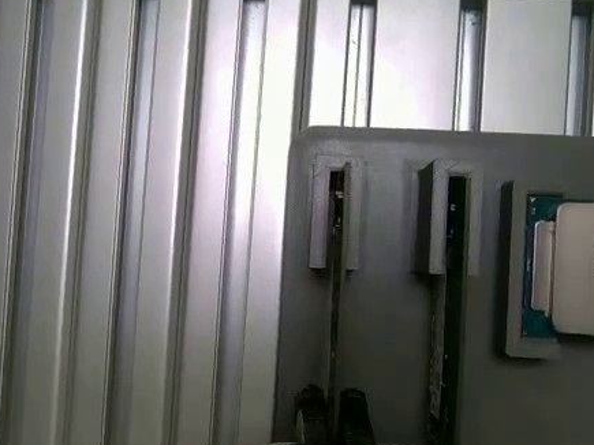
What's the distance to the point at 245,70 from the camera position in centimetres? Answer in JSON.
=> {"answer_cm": 20.3}
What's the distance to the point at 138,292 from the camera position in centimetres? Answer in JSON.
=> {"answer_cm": 19.4}
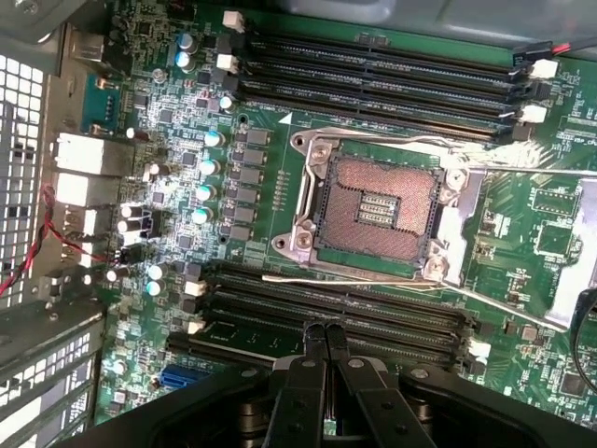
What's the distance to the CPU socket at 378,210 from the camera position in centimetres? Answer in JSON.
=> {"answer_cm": 19.3}
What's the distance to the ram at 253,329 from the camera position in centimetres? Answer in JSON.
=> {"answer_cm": 20.0}
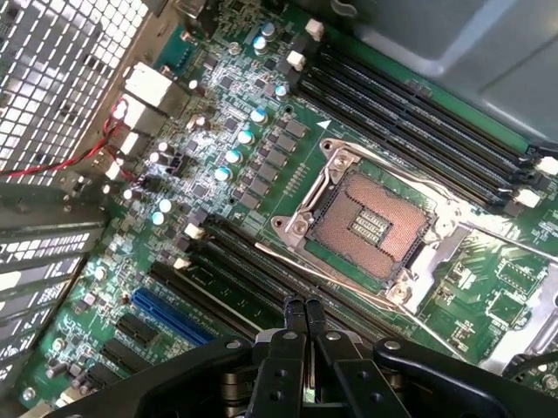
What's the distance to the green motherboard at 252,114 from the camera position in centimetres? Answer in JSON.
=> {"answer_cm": 20.5}
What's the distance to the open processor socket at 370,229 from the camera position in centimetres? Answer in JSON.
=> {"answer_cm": 20.5}
